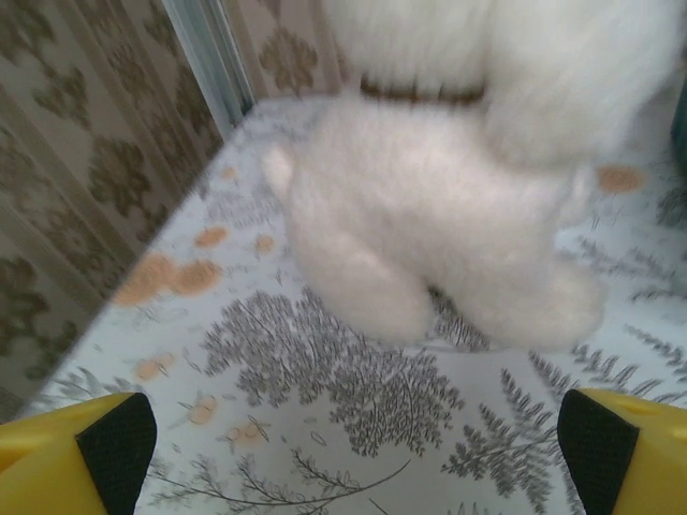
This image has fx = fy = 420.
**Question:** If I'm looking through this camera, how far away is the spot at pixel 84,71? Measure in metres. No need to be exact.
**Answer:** 0.33 metres

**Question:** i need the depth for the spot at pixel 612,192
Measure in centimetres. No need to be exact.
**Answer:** 26 centimetres

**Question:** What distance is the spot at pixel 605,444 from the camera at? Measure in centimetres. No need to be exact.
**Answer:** 8 centimetres

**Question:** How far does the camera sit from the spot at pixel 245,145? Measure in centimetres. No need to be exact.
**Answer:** 39 centimetres

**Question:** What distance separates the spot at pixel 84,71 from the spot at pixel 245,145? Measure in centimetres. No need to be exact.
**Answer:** 14 centimetres

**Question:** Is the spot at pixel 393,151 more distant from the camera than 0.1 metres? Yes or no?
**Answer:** Yes

